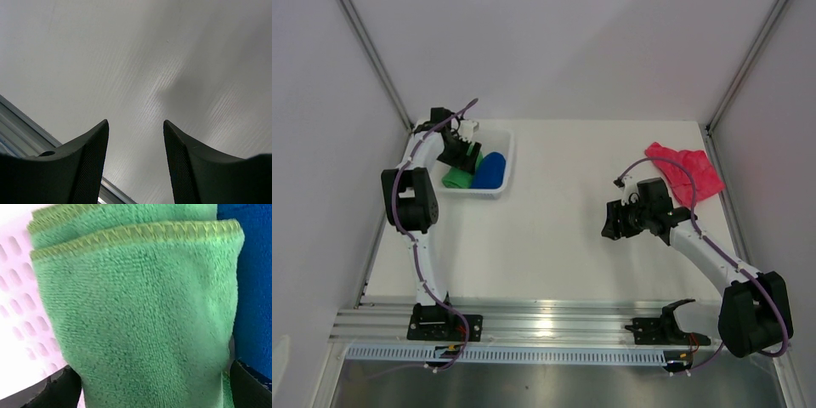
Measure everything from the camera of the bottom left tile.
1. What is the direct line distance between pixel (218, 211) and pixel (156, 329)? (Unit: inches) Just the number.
2.5
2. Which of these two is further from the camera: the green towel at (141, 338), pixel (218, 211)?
pixel (218, 211)
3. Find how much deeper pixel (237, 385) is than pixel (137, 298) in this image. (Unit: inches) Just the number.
1.2
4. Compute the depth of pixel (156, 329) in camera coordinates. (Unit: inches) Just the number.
4.3
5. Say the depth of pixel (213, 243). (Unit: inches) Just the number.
4.1
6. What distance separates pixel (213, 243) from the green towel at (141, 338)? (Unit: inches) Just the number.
1.7
